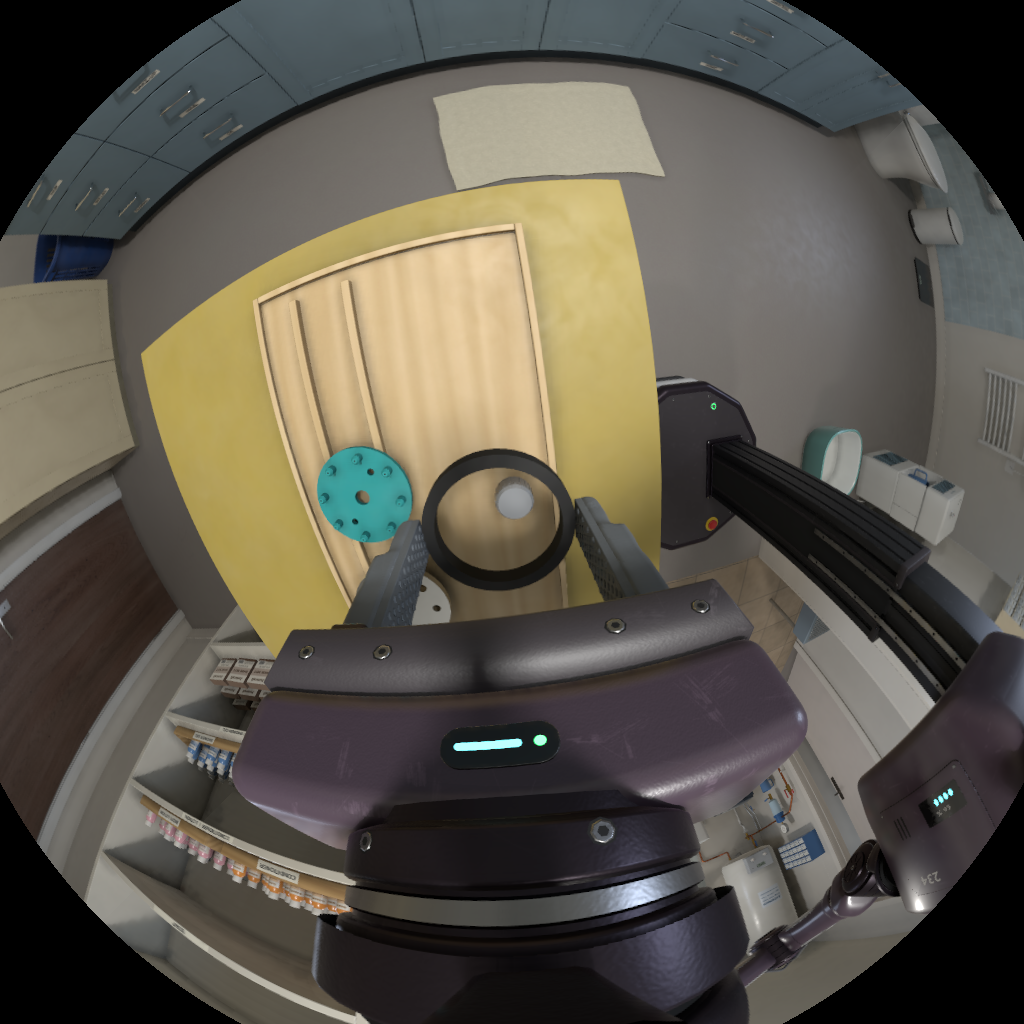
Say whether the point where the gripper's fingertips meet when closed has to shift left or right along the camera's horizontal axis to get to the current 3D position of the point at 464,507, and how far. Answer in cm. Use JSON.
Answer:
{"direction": "left", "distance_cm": 2.8}

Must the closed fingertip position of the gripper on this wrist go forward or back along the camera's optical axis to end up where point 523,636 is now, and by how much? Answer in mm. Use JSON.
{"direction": "back", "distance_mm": 94}

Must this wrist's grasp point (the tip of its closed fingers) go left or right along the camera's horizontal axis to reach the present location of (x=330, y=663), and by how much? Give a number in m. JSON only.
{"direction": "left", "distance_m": 0.034}

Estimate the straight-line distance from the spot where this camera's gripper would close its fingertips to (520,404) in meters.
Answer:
0.094

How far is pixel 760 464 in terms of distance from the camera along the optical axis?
0.686 meters

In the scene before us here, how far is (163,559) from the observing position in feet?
3.973

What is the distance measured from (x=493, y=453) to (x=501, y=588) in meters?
0.070

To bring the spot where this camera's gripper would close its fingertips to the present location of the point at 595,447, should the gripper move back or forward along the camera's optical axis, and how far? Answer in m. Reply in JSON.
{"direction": "forward", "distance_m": 0.077}

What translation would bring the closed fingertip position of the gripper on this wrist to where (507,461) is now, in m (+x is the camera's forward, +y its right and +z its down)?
(-0.017, 0.004, -0.029)

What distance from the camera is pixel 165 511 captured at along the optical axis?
110.1 cm

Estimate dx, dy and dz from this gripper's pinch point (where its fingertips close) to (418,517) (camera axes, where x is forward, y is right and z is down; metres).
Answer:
(0.084, -0.062, -0.003)

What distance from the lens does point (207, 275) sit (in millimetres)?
722

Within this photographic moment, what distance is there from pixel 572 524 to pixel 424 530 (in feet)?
0.226

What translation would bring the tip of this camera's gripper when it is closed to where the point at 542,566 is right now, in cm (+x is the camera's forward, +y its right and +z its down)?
(0.7, 2.1, 2.0)

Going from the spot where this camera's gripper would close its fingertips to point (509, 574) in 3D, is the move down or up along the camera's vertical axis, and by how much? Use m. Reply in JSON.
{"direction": "down", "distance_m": 0.025}

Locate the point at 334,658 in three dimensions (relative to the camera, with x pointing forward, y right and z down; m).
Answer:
(0.067, -0.040, 0.033)

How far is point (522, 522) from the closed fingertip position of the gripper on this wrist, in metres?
0.091

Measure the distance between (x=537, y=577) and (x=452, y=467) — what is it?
70 millimetres

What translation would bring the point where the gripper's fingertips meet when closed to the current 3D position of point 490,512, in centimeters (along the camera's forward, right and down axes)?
(8.5, -0.9, -0.7)

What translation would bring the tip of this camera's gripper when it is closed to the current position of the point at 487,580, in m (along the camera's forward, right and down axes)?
(0.010, -0.006, 0.027)
